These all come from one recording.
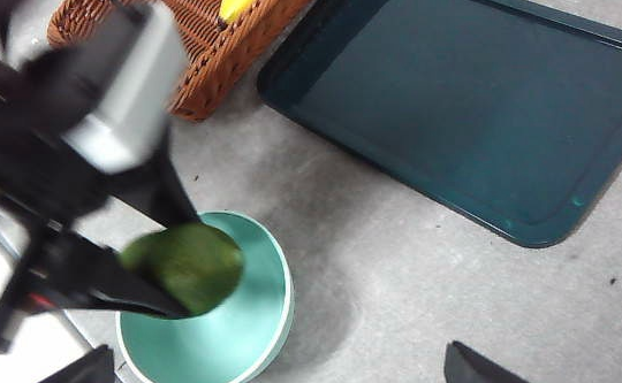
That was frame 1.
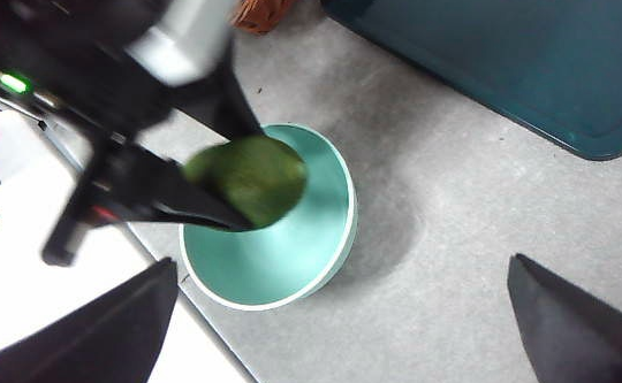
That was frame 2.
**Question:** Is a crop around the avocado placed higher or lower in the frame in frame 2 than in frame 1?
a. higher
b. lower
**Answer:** a

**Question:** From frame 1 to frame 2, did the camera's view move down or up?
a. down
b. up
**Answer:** a

